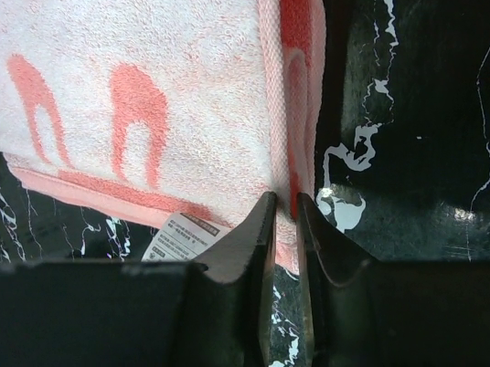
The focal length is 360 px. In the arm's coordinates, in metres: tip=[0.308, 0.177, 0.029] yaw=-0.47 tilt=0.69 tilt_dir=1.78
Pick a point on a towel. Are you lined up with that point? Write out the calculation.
Towel: at (131, 41)
Where the gripper would land if lowered straight down: (285, 201)
Gap right in the picture ≈ -0.067 m
Gap up in the picture ≈ 0.064 m
Picture right, in the arm's axes = (cos(yaw), sin(yaw)) = (cos(-0.47), sin(-0.47)) = (0.892, -0.453)
Picture up, in the arm's axes = (-sin(yaw), cos(yaw)) = (0.453, 0.892)
Move = gap right × picture right + gap up × picture up = -0.067 × (0.892, -0.453) + 0.064 × (0.453, 0.892) = (-0.031, 0.087) m
Goal = tip + move = (0.308, 0.177) + (-0.031, 0.087) = (0.277, 0.264) m
Distance to move = √((-0.031)² + 0.087²) = 0.092 m
Lined up (within 0.02 m)? 0.092 ≥ 0.02, so no
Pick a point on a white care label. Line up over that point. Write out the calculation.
White care label: at (181, 237)
Where the gripper would land if lowered straight down: (285, 201)
Gap right in the picture ≈ -0.055 m
Gap up in the picture ≈ -0.030 m
Picture right, in the arm's axes = (cos(yaw), sin(yaw)) = (cos(-0.47), sin(-0.47)) = (0.892, -0.453)
Picture up, in the arm's axes = (-sin(yaw), cos(yaw)) = (0.453, 0.892)
Move = gap right × picture right + gap up × picture up = -0.055 × (0.892, -0.453) + (-0.030) × (0.453, 0.892) = (-0.063, -0.002) m
Goal = tip + move = (0.308, 0.177) + (-0.063, -0.002) = (0.245, 0.175) m
Distance to move = √((-0.063)² + (-0.002)²) = 0.063 m
Lined up to begin with (within 0.02 m)? 0.063 ≥ 0.02, so no
